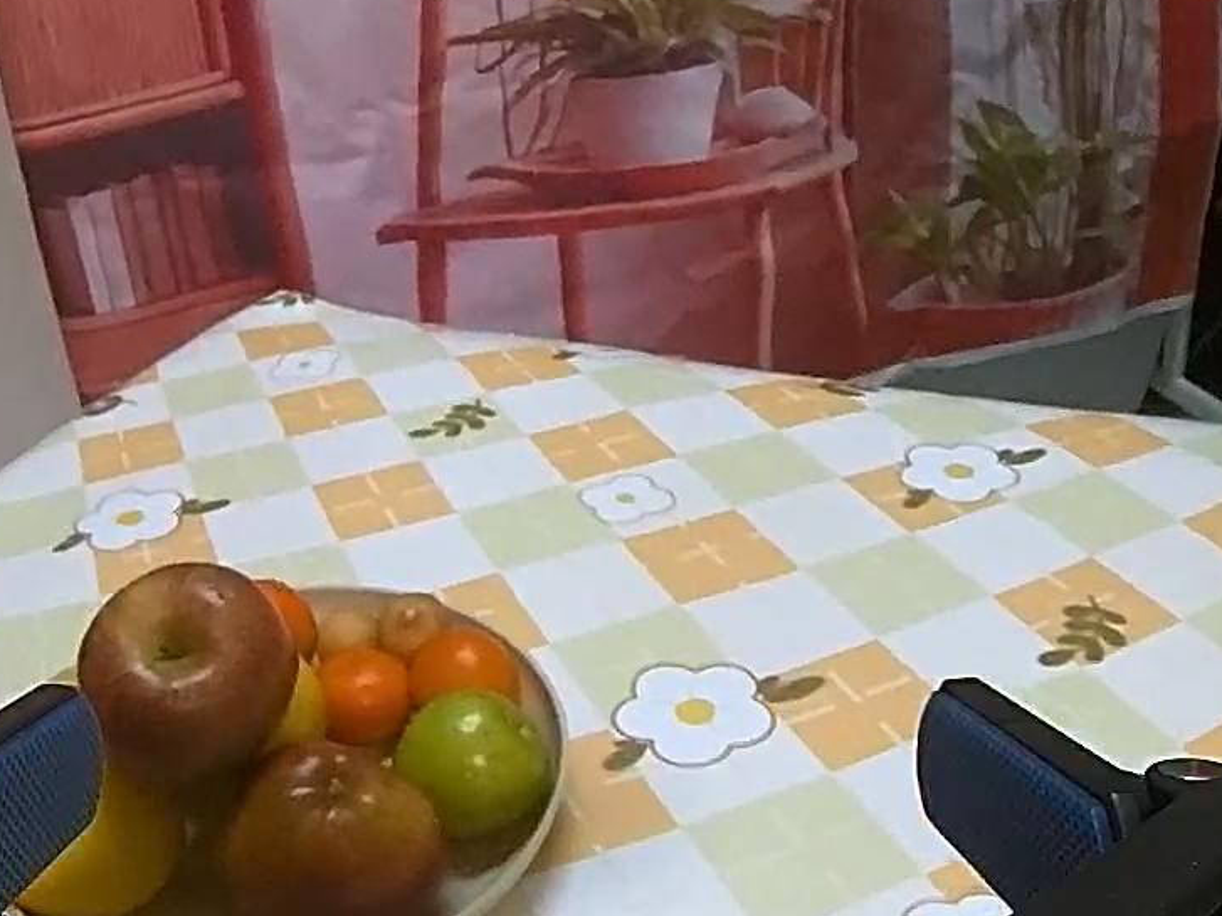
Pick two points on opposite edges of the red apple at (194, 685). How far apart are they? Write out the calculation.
Real size ≈ 5.9 cm
Endpoints: (147, 573), (230, 769)
Size in the image = √((230 − 147)² + (769 − 573)²) = 213 px
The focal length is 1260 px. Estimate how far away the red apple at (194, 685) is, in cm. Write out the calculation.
Depth = focal length × real size ÷ size in the image = 1260 × 5.9 ÷ 213 = 34.9 cm
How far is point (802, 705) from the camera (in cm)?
42.6
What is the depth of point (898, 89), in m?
1.12
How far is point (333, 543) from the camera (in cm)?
55.0
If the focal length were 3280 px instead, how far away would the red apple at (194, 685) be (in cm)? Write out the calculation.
Depth = focal length × real size ÷ size in the image = 3280 × 5.9 ÷ 213 = 90.9 cm
